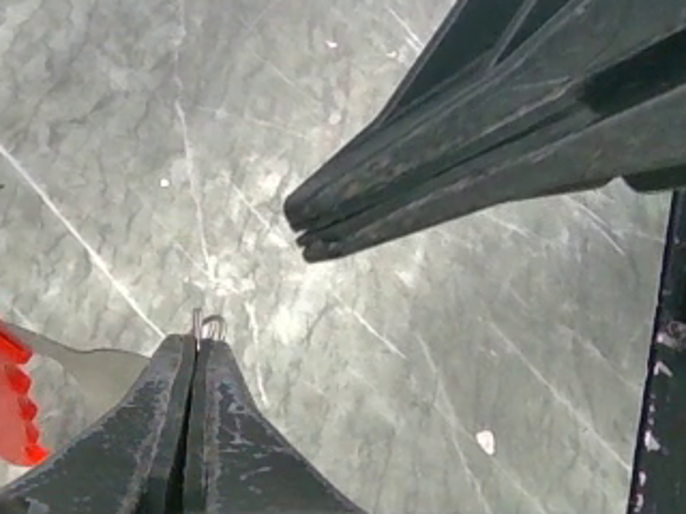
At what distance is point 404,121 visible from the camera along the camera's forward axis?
0.486 ft

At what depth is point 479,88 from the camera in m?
0.13

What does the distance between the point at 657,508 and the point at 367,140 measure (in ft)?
1.02

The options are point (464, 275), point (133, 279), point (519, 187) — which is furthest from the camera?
point (464, 275)

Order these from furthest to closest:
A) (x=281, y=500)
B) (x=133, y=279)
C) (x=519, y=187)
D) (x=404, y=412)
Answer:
(x=404, y=412), (x=133, y=279), (x=519, y=187), (x=281, y=500)

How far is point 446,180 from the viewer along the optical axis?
0.449 ft

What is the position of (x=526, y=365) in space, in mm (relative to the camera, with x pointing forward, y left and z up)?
(404, -84, -50)

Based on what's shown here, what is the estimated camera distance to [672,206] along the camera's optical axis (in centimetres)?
49.8

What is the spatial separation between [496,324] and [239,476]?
332 mm

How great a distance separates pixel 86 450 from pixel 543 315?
1.161 feet

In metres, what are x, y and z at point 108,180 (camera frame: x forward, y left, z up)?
(0.357, 0.102, 0.033)

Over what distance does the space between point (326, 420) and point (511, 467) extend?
8.7cm

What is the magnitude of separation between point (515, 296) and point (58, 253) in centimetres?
21.8

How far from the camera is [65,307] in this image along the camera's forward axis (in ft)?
1.06

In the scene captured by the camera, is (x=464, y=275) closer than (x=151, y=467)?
No

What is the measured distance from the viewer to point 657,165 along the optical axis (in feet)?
0.43

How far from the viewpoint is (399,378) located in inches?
14.67

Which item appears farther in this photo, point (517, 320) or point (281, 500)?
point (517, 320)

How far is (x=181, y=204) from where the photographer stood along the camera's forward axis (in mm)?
367

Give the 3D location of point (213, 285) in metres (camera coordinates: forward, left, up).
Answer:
(0.355, 0.056, -0.012)

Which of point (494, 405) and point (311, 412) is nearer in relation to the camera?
point (311, 412)

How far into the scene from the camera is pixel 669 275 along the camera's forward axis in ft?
1.54

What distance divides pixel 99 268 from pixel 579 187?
24.1cm
